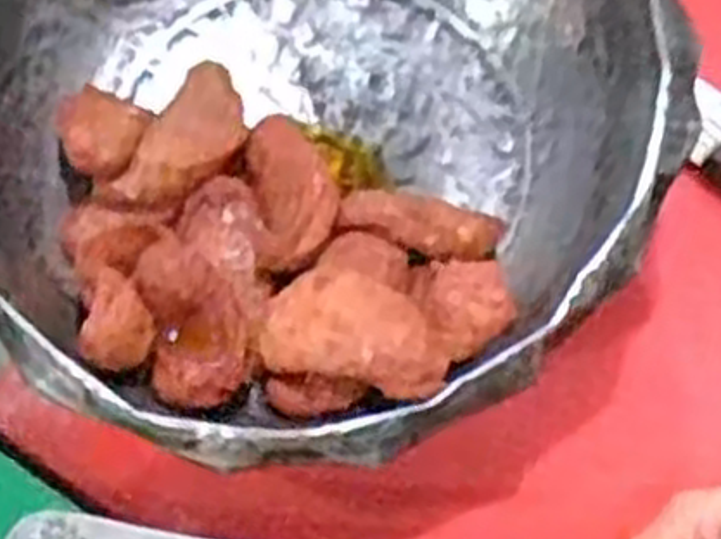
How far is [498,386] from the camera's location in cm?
44.5

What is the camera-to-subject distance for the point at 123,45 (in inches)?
22.77

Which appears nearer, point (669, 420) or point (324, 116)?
point (669, 420)

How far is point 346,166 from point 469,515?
0.165m

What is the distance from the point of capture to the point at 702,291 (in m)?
0.545

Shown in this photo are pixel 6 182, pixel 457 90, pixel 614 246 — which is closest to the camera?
pixel 614 246

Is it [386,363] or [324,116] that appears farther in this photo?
[324,116]

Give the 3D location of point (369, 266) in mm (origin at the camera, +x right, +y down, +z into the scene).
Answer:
(3, -1, 508)

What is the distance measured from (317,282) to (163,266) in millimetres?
59

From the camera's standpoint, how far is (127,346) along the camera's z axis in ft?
1.536

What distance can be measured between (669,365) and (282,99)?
20.6 cm

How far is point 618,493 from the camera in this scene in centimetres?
49.8

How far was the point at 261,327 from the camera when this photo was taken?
49.6cm

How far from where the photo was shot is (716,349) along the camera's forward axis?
534 millimetres

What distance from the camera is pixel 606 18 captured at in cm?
53.0

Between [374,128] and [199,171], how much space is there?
0.270 feet

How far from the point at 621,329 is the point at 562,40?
4.88 inches

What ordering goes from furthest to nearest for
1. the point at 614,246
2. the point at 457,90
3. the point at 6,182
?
the point at 457,90
the point at 6,182
the point at 614,246

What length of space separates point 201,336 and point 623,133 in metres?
0.183

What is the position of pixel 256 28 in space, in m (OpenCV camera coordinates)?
(-0.047, -0.108, 0.586)

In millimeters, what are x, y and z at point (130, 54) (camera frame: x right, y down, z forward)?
(-102, -95, 579)

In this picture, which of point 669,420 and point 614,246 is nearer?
point 614,246

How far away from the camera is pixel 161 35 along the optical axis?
58.1 centimetres
